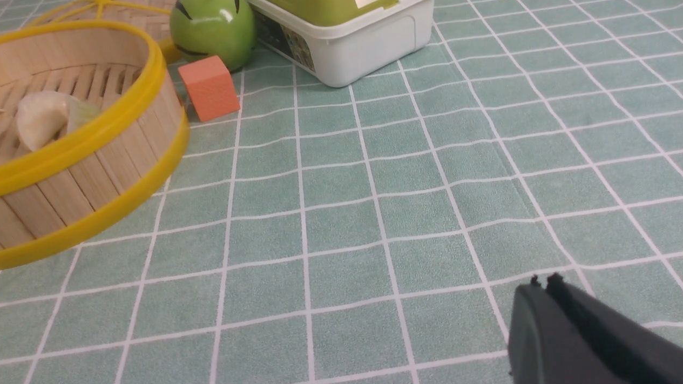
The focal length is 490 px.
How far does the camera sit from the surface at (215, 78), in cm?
40.0cm.

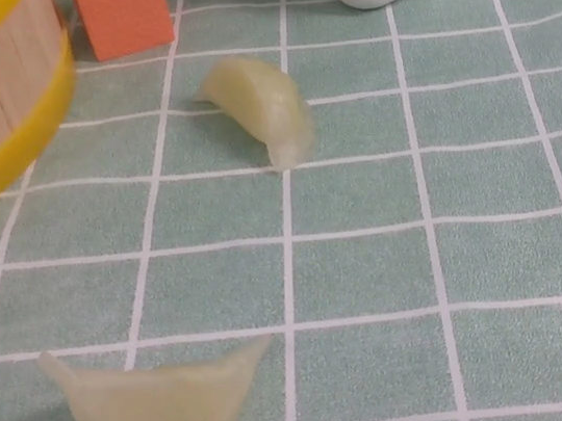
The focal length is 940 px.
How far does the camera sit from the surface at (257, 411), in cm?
27.0cm.

